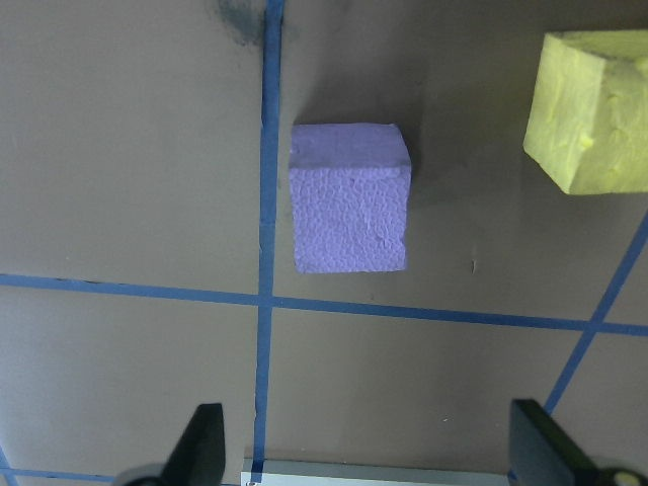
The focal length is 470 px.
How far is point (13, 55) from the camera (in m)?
0.24
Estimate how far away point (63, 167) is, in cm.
27.9
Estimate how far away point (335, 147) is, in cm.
23.3
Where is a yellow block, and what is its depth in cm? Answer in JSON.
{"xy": [596, 106], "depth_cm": 19.8}
